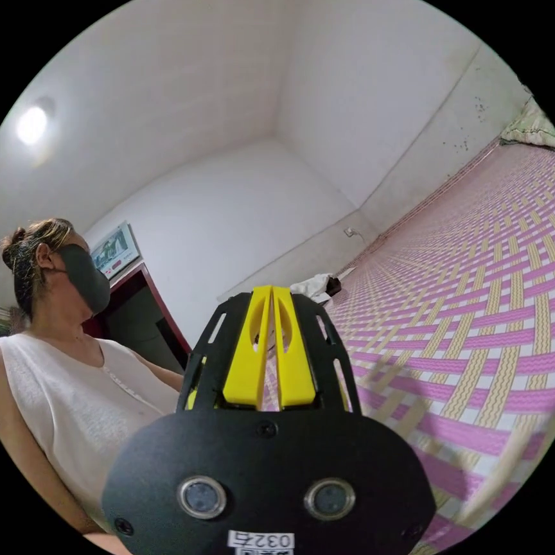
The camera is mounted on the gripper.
sensor-to-point at x=384, y=171 distance: 4.7 feet
the point at x=145, y=183 distance from lens: 6.0 feet
further back: the point at x=419, y=192 or the point at x=199, y=209: The point at x=199, y=209
depth of the point at x=214, y=169: 6.5 feet
the point at x=280, y=261 depth value: 5.8 feet
